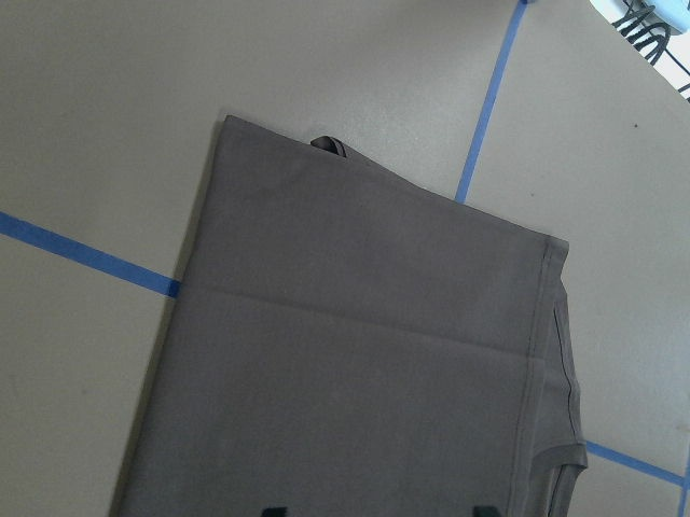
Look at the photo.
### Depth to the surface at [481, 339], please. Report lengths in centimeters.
40.8 cm

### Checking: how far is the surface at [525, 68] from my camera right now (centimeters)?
44.5 cm

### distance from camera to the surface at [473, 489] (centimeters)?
39.4 cm

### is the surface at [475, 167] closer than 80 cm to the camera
yes

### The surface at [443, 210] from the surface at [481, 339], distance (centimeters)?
11.0 cm

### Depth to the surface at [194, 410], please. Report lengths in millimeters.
296 mm

